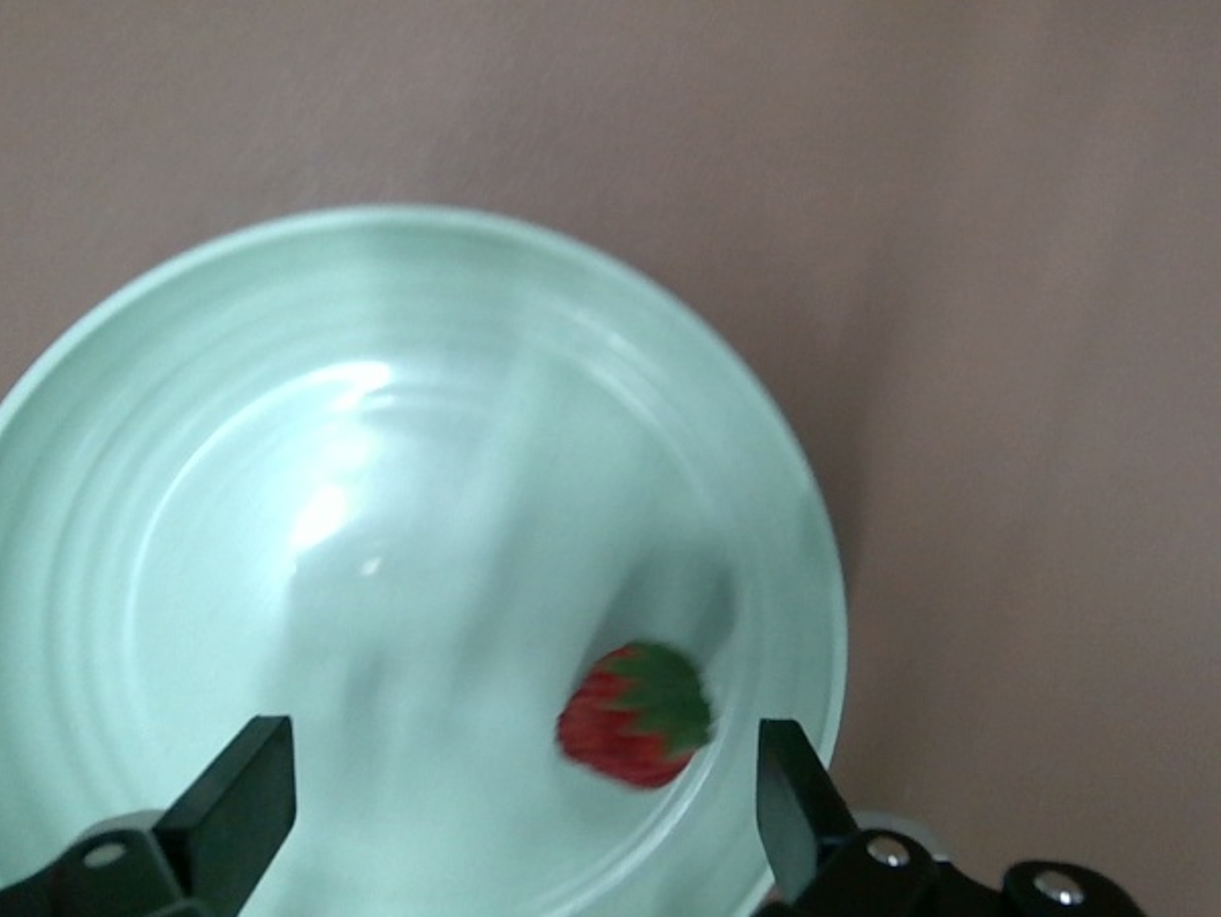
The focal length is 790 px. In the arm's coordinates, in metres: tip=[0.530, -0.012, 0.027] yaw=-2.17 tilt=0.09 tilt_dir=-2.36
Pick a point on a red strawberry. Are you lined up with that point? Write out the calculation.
Red strawberry: pixel (637, 719)
Where the gripper would land: (526, 682)
Gap right in the picture ≈ 0.025 m
Gap up in the picture ≈ -0.005 m
Picture right, in the arm's axes = (cos(yaw), sin(yaw)) = (cos(-2.17), sin(-2.17)) = (-0.564, -0.826)
Picture up, in the arm's axes = (-sin(yaw), cos(yaw)) = (0.826, -0.564)
Move = gap right * picture right + gap up * picture up = 0.025 * (-0.564, -0.826) + (-0.005) * (0.826, -0.564) = (-0.018, -0.018) m
New position = tip + move = (0.530, -0.012) + (-0.018, -0.018) = (0.512, -0.030) m
Length of the move = sqrt((-0.018)^2 + (-0.018)^2) = 0.025 m
Lined up (within 0.02 m)? 0.025 >= 0.02, so no
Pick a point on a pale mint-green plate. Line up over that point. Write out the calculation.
Pale mint-green plate: pixel (366, 469)
Where the gripper would land: (526, 682)
Gap right in the picture ≈ -0.037 m
Gap up in the picture ≈ 0.054 m
Picture right, in the arm's axes = (cos(yaw), sin(yaw)) = (cos(-2.17), sin(-2.17)) = (-0.564, -0.826)
Picture up, in the arm's axes = (-sin(yaw), cos(yaw)) = (0.826, -0.564)
Move = gap right * picture right + gap up * picture up = -0.037 * (-0.564, -0.826) + 0.054 * (0.826, -0.564) = (0.065, 0.000) m
New position = tip + move = (0.530, -0.012) + (0.065, 0.000) = (0.595, -0.012) m
Length of the move = sqrt(0.065^2 + 0.000^2) = 0.065 m
Lined up before moving (within 0.02 m)? 0.065 >= 0.02, so no
